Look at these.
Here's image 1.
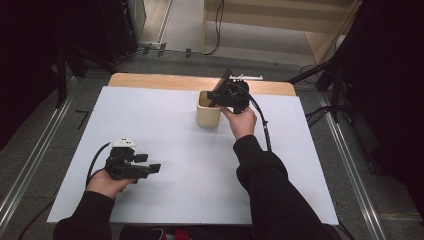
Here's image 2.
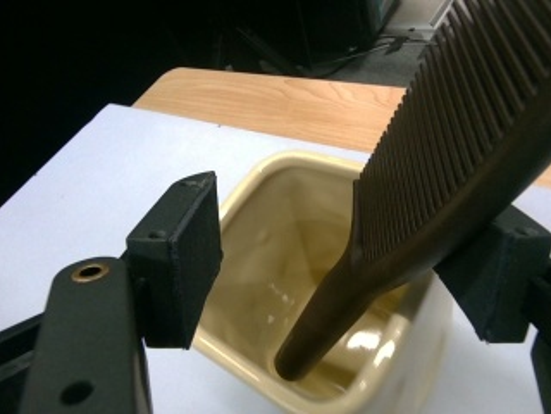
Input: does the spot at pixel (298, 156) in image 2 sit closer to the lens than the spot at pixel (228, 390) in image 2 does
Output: Yes.
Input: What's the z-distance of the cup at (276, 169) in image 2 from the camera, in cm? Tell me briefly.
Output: Approximately 15.3 cm.
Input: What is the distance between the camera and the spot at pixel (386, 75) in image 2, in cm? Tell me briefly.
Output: It's roughly 138.0 cm from the lens.
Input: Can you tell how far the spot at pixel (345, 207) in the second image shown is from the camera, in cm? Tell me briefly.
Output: Maybe 16.1 cm.
